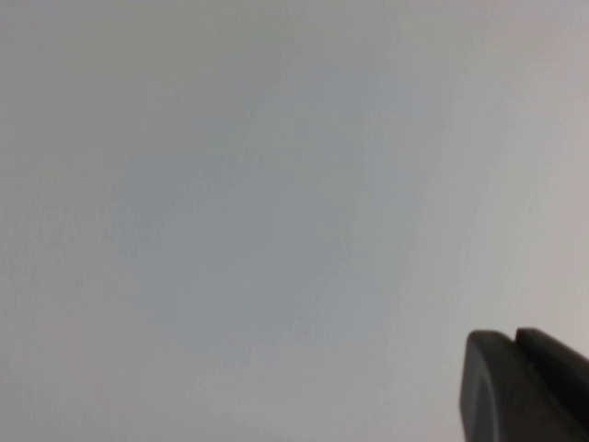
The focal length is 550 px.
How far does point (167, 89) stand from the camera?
0.431m

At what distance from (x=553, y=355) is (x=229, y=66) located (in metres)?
0.372

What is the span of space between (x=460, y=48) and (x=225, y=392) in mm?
350

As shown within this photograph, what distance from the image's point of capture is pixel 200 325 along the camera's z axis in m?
0.487

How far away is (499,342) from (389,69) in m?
0.359

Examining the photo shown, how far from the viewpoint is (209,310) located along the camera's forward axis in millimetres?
484

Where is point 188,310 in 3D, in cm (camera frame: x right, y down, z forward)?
(-8.9, 7.2, 48.3)

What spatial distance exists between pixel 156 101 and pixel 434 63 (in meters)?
0.217

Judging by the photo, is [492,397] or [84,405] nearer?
[492,397]

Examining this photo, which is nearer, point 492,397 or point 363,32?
point 492,397

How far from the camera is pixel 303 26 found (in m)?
0.419

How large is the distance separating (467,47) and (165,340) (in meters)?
0.345

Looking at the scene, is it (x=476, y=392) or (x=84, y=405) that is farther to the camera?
(x=84, y=405)

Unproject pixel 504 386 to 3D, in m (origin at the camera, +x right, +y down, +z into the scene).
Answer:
(0.033, 0.025, 0.088)

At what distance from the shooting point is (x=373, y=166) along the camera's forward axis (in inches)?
17.90

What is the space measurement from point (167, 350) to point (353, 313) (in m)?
0.167

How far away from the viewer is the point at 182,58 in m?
0.425

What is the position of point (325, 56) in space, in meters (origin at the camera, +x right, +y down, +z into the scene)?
(0.026, -0.131, 0.426)

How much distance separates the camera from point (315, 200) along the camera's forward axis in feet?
1.514

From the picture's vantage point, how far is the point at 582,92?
1.429ft

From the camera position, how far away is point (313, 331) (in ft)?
1.615
